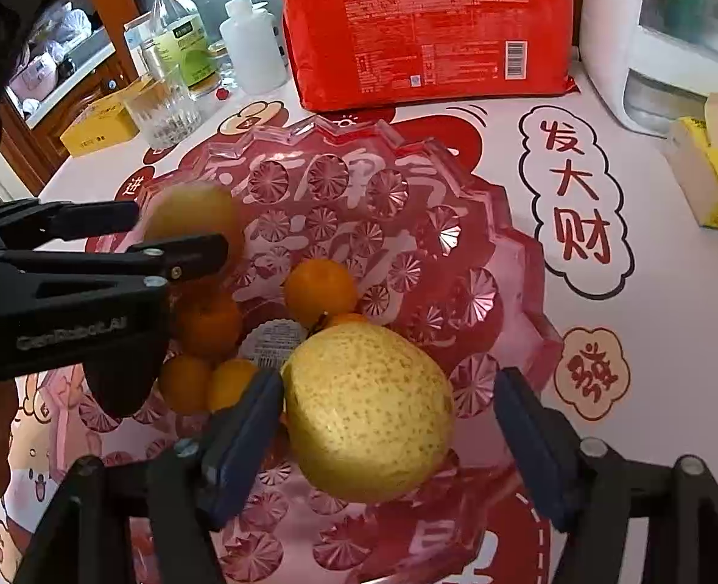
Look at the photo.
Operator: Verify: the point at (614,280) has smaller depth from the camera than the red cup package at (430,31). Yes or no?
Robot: Yes.
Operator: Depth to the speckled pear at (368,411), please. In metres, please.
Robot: I'd say 0.100 metres.
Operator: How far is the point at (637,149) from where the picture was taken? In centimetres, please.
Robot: About 25.8 centimetres.
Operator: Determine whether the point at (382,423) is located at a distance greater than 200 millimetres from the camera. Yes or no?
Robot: No.
